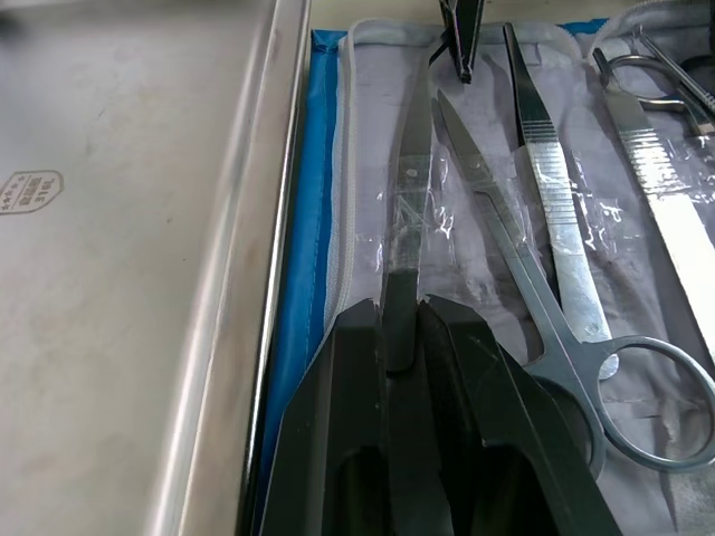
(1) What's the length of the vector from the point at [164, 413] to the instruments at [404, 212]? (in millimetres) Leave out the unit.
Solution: 78
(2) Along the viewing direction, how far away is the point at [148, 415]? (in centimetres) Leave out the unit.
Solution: 10.4
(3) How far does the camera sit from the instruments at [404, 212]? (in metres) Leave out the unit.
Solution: 0.119
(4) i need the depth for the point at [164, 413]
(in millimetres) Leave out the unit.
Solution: 103
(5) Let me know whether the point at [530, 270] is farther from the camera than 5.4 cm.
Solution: Yep
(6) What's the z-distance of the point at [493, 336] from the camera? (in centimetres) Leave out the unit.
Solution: 7.5
